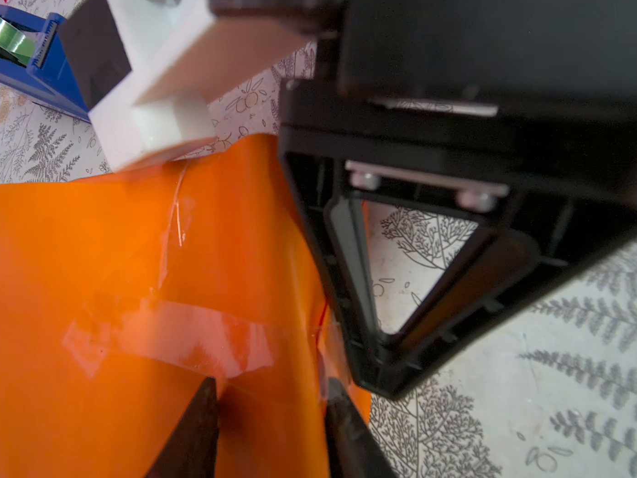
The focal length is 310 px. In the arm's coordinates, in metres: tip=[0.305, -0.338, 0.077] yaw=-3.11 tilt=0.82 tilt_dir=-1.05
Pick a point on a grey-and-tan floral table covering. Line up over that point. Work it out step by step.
Grey-and-tan floral table covering: at (585, 391)
Spot straight below the gripper: (270, 395)
Offset right in the picture ≈ 0.097 m
Offset up in the picture ≈ -0.005 m
Picture right, in the arm's axes = (cos(yaw), sin(yaw)) = (cos(-3.11), sin(-3.11)) = (-1.000, -0.032)
Picture up, in the arm's axes = (-sin(yaw), cos(yaw)) = (0.032, -1.000)
Move = offset right · picture right + offset up · picture up = 0.097 · (-1.000, -0.032) + (-0.005) · (0.032, -1.000) = (-0.097, 0.002) m
New position = tip + move = (0.305, -0.338) + (-0.097, 0.002) = (0.208, -0.336) m
Length of the move = √((-0.097)² + 0.002²) = 0.097 m
Lined up before moving (within 0.02 m)? 0.097 ≥ 0.02, so no
